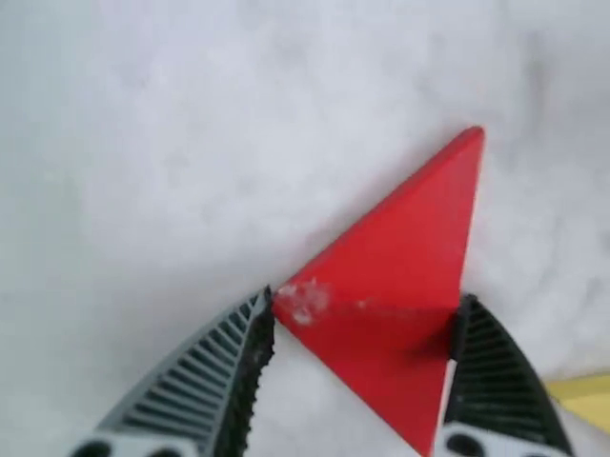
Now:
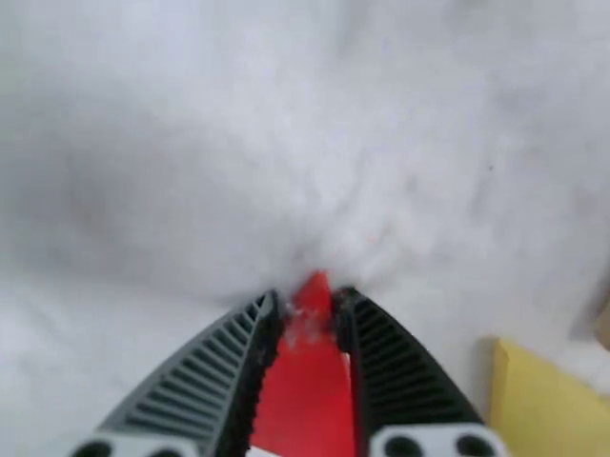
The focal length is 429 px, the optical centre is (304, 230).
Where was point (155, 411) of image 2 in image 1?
on the gripper
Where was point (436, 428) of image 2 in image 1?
on the gripper
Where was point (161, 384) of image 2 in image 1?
on the gripper
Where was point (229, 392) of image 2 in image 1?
on the gripper
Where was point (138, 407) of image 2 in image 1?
on the gripper
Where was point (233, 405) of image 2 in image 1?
on the gripper
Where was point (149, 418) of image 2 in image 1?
on the gripper
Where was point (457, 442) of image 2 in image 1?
on the gripper
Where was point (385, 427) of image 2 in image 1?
on the gripper
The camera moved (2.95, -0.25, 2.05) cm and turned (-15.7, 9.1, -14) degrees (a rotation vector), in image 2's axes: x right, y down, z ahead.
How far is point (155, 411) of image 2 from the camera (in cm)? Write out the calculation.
Same point in image 1: it moves with the camera, so can't triangulate
Depth ≈ 8.6 cm
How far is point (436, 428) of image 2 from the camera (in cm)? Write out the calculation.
Same point in image 1: it moves with the camera, so can't triangulate
Depth ≈ 7.8 cm
